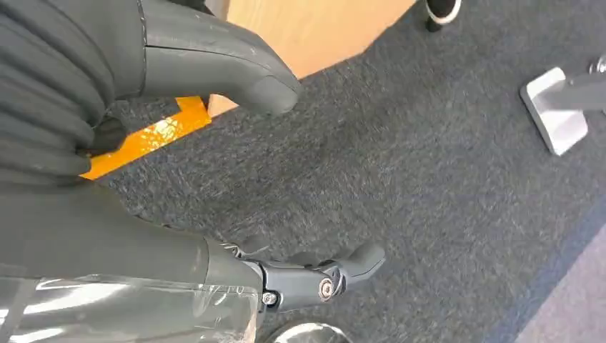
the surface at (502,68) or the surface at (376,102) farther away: The surface at (502,68).
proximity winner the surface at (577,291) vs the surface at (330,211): The surface at (330,211).
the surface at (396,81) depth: 107.4 cm.
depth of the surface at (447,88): 114.4 cm.
